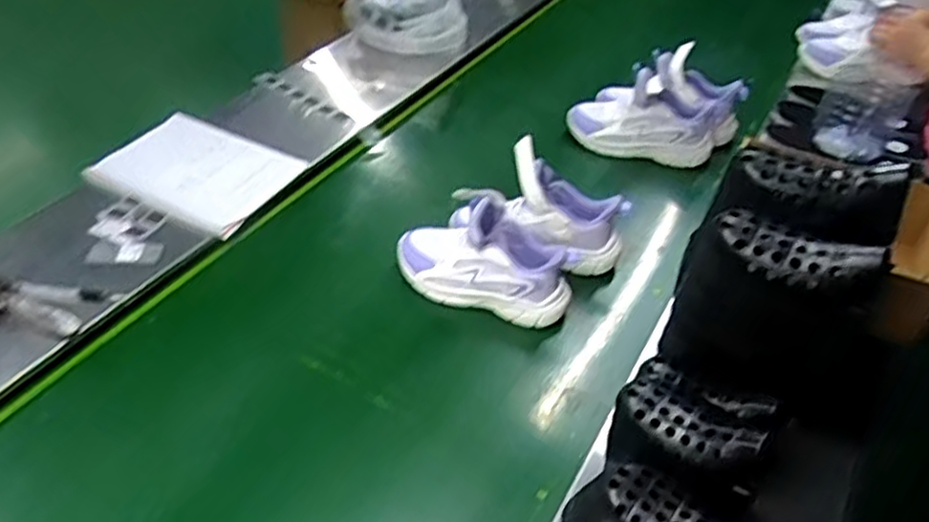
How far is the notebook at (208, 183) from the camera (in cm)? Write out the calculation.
Edges: (82, 176), (307, 163)
True size across the view: about 33.3 cm
Apparent size = sqrt((307 - 82)^2 + (176 - 163)^2) = 225 px
Focal length: about 690 px
Depth = focal length * true size / apparent size = 690 * 33.3 / 225 = 102.1 cm
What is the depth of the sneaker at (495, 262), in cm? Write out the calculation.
Edges: (396, 244), (572, 293)
True size across the view: about 22.9 cm
Apparent size = sqrt((572 - 396)^2 + (293 - 244)^2) = 183 px
Depth = focal length * true size / apparent size = 690 * 22.9 / 183 = 86.3 cm
